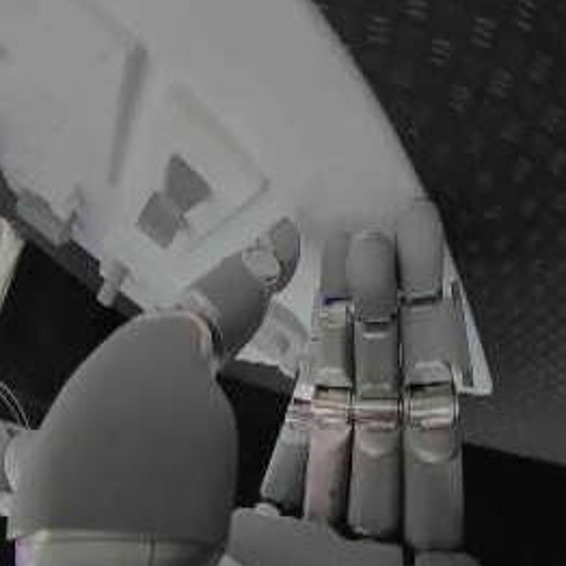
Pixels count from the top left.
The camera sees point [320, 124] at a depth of 9.7 centimetres.
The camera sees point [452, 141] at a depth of 7.7 centimetres.
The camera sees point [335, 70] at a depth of 8.1 centimetres.
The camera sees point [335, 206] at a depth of 12.3 centimetres.
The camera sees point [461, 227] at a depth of 9.6 centimetres.
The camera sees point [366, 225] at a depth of 12.3 centimetres.
